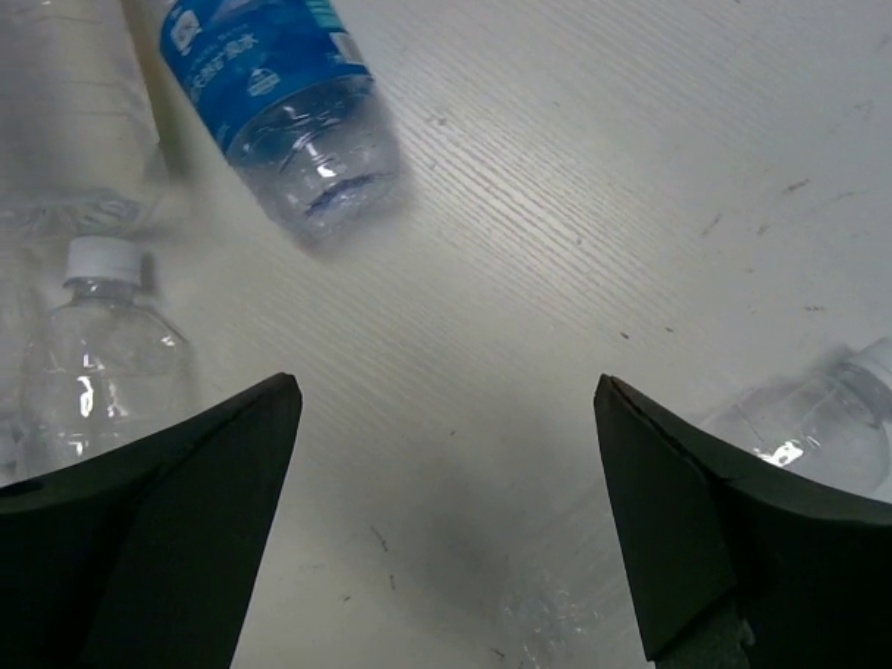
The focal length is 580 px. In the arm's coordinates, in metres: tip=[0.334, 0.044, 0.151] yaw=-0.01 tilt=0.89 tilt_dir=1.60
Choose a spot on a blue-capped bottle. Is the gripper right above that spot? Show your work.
Blue-capped bottle: at (259, 50)
Going straight down, the gripper lands at: (471, 357)
Error right in the picture ≈ -0.087 m
Error up in the picture ≈ 0.131 m
Picture right, in the arm's axes = (cos(yaw), sin(yaw)) = (cos(-0.01), sin(-0.01)) = (1.000, -0.010)
Picture up, in the arm's axes = (-sin(yaw), cos(yaw)) = (0.010, 1.000)
Move = error right * picture right + error up * picture up = -0.087 * (1.000, -0.010) + 0.131 * (0.010, 1.000) = (-0.086, 0.132) m
Goal = tip + move = (0.334, 0.044) + (-0.086, 0.132) = (0.248, 0.176) m
Distance to move = sqrt((-0.086)^2 + 0.132^2) = 0.158 m
Lined up (within 0.02 m)? 0.158 >= 0.02, so no
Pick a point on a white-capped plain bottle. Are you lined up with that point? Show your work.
White-capped plain bottle: at (106, 366)
Going straight down, the gripper lands at: (471, 357)
Error right in the picture ≈ -0.189 m
Error up in the picture ≈ -0.006 m
Picture right, in the arm's axes = (cos(yaw), sin(yaw)) = (cos(-0.01), sin(-0.01)) = (1.000, -0.010)
Picture up, in the arm's axes = (-sin(yaw), cos(yaw)) = (0.010, 1.000)
Move = error right * picture right + error up * picture up = -0.189 * (1.000, -0.010) + (-0.006) * (0.010, 1.000) = (-0.189, -0.004) m
Goal = tip + move = (0.334, 0.044) + (-0.189, -0.004) = (0.145, 0.040) m
Distance to move = sqrt((-0.189)^2 + (-0.004)^2) = 0.189 m
Lined up (within 0.02 m)? 0.189 >= 0.02, so no
